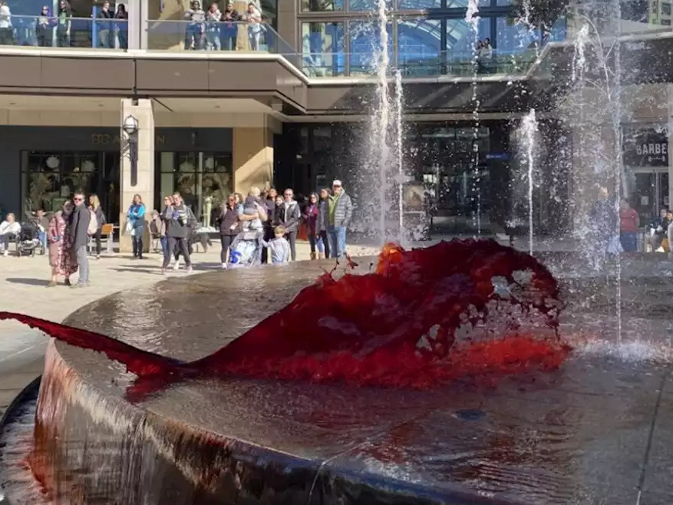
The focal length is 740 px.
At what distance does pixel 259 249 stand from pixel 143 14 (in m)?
12.0

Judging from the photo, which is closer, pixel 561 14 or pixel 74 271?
pixel 74 271

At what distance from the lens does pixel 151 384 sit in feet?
12.0

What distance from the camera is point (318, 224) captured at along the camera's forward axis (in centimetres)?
1660

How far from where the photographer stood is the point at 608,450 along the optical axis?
2.63 meters

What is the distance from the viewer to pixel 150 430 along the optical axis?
9.89ft

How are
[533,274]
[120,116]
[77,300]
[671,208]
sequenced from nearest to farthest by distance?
[533,274] → [77,300] → [671,208] → [120,116]

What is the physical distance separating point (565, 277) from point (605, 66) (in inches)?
630

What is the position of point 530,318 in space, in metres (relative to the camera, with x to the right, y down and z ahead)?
(1.51, 0.52, 5.67)

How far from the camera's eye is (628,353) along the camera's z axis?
14.9 ft

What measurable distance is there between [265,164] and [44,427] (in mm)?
24319

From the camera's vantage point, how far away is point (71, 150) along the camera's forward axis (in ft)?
96.1

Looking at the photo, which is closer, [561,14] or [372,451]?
[372,451]

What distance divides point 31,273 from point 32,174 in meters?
14.2

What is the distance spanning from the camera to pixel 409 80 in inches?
1066

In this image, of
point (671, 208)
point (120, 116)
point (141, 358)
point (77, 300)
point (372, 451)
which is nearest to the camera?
point (372, 451)

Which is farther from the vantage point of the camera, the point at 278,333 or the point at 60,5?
the point at 60,5

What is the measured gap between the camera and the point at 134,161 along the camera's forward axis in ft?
76.6

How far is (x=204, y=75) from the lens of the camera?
22.9 metres

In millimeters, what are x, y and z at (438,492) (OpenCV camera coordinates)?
(300, 705, 2163)

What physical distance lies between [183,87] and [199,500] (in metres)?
21.5

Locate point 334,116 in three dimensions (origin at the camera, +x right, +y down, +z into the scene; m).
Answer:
(-0.05, -5.30, 28.84)

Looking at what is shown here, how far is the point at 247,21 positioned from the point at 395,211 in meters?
11.0
